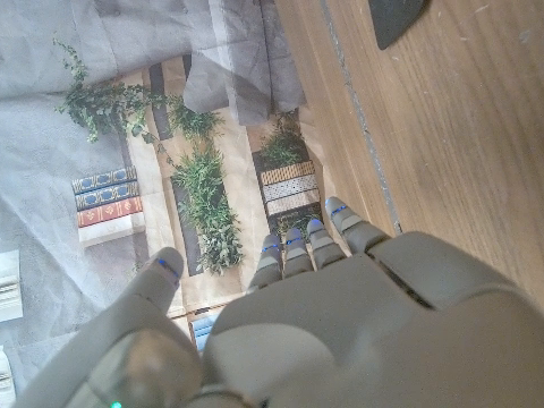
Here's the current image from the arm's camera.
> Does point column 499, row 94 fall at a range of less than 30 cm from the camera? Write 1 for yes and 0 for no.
1
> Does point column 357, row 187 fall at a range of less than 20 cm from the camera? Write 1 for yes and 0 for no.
0
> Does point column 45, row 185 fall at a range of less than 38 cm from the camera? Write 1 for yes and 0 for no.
0
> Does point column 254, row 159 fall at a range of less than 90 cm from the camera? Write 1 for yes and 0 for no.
1
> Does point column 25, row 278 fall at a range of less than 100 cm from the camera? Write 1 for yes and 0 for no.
1
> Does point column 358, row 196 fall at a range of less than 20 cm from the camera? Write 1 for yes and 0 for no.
0
